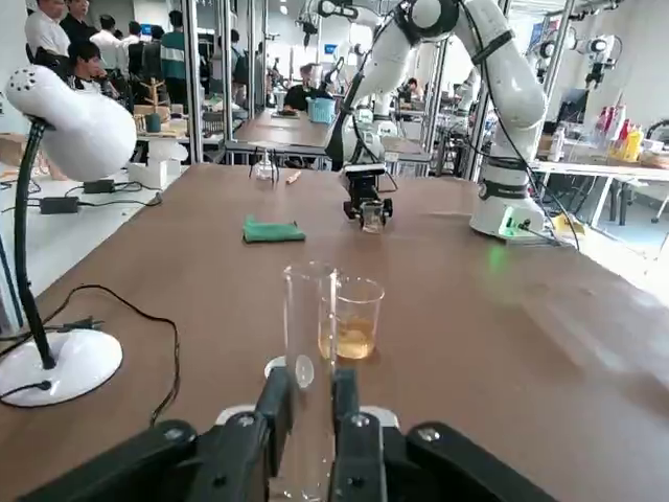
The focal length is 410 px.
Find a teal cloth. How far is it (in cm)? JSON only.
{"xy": [256, 230], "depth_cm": 99.2}
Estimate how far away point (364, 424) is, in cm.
10.7
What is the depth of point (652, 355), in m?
0.654
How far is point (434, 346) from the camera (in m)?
0.631
